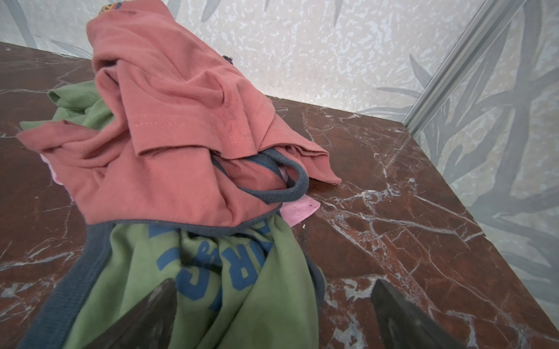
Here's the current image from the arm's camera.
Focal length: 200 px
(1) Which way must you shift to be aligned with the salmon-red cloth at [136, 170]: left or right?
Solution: Left
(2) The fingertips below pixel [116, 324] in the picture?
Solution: No
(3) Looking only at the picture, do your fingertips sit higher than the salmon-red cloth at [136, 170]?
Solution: No
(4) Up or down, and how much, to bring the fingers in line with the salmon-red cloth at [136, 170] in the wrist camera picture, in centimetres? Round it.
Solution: Up: 4 centimetres
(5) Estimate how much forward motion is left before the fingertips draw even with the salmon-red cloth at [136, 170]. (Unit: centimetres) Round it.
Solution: 5 centimetres
